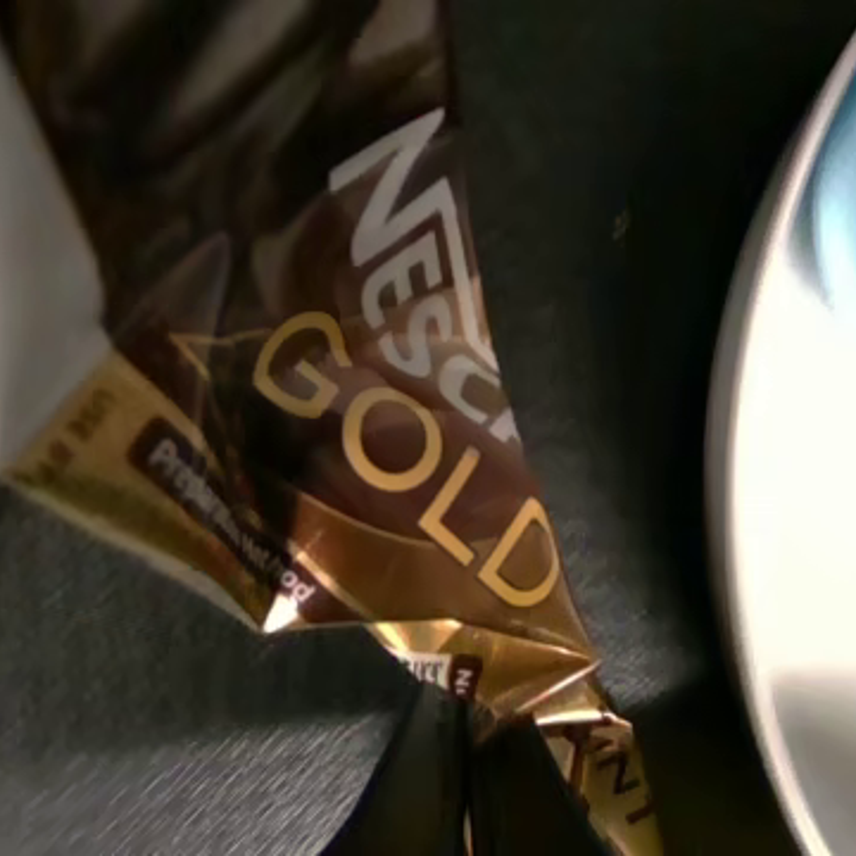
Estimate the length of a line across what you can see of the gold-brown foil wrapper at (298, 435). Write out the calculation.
True size ≈ 5.5 cm
Edge pixels: (49, 502), (497, 383)
Apparent size = sqrt((497 - 49)^2 + (502 - 383)^2) = 464 px
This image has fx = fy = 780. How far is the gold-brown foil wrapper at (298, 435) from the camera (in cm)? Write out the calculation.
Depth = focal length * true size / apparent size = 780 * 5.5 / 464 = 9.2 cm
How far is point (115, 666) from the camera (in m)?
0.093
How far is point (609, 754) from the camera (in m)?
0.108
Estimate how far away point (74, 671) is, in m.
0.092
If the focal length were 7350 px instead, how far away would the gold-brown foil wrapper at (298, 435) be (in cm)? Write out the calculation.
Depth = focal length * true size / apparent size = 7350 * 5.5 / 464 = 87.1 cm
